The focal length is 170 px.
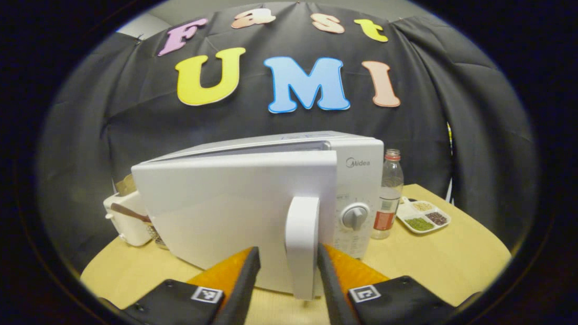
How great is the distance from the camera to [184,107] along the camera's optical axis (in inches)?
24.17

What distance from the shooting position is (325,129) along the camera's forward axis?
2.344 feet

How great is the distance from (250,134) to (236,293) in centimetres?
68.2

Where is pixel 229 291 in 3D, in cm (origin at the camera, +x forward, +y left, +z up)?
(6.2, 3.3, -8.2)

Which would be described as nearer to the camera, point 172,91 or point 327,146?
point 327,146

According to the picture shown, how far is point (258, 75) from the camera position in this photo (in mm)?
653

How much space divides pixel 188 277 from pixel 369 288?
376 millimetres

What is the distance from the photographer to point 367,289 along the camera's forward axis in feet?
0.182

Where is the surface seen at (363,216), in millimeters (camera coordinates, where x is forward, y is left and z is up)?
(231, -117, -95)

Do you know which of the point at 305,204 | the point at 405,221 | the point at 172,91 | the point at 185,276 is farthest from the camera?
the point at 172,91

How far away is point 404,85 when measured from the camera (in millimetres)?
693

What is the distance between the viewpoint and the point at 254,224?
15.2 centimetres

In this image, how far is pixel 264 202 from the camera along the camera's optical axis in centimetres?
14.0

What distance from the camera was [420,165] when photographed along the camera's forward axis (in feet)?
2.465

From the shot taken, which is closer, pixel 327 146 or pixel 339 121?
pixel 327 146

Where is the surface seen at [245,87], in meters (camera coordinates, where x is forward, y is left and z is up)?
(0.654, 0.188, 0.381)

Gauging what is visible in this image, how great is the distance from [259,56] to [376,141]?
736 millimetres

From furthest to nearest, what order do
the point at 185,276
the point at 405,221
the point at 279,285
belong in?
the point at 405,221, the point at 185,276, the point at 279,285

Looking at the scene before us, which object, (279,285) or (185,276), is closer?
(279,285)

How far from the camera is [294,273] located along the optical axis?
12.0cm

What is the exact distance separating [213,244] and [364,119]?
789 millimetres

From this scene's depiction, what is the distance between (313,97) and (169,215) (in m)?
0.710

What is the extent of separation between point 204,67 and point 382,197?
2.978 feet
